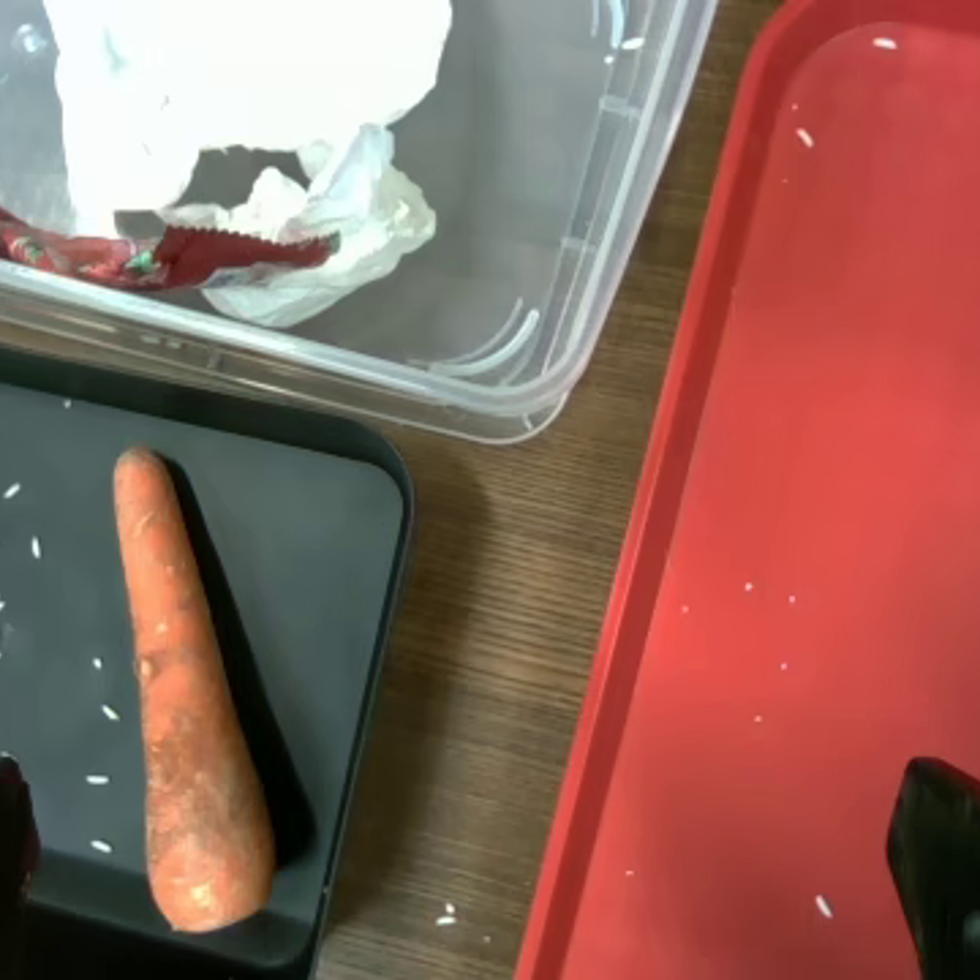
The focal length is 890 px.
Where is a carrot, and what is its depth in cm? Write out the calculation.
Pixel: (210, 839)
Endpoints: (179, 508), (217, 926)
Apparent size = √((217 - 179)² + (926 - 508)²) = 420 px
Actual size ≈ 12.4 cm
Distance = focal length × actual size / apparent size = 890 × 12.4 / 420 = 26.3 cm
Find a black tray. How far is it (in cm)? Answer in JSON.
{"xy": [295, 477], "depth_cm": 28.8}
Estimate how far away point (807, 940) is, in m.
0.27
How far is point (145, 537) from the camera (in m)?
0.27
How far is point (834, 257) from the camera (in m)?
0.28
